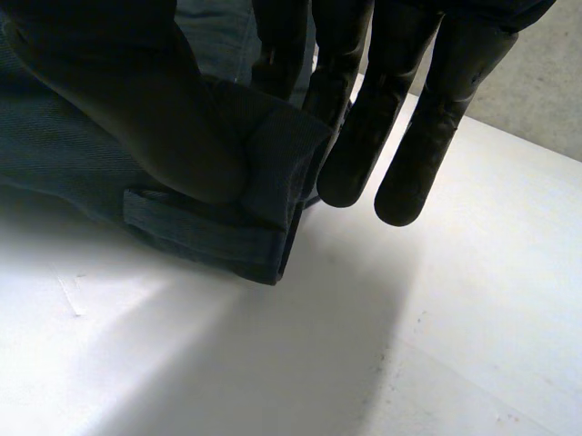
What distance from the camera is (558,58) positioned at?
506 mm

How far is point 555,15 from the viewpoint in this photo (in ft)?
1.611

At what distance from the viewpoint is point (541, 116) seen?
542mm

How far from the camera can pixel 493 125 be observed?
1.890ft

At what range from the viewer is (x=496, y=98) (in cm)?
56.2

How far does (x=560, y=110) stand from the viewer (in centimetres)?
52.8

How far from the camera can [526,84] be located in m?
0.535
